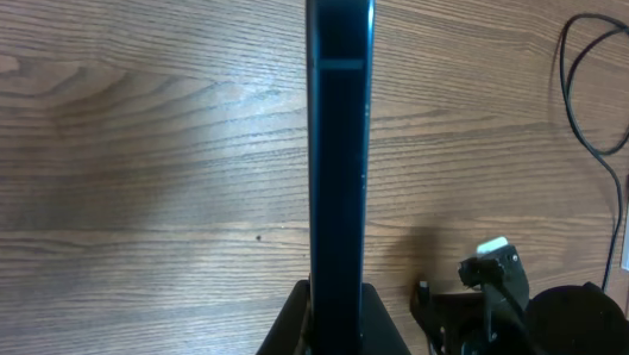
Pixel (417,329) — depth, in centimeters? Leave out the unit.
43.5
Check whether pixel (1,225) lies at a greater depth than pixel (508,156). (Y/N)
N
Looking at this photo, what's the depth of pixel (504,135), in centimeters? Leave out the unit.
44.0
Seen from the camera, which is farther off, pixel (485,150) or pixel (196,279)?
pixel (485,150)
What distance separates pixel (379,154) from the camera, in centimeters? Leave out the unit.
38.6
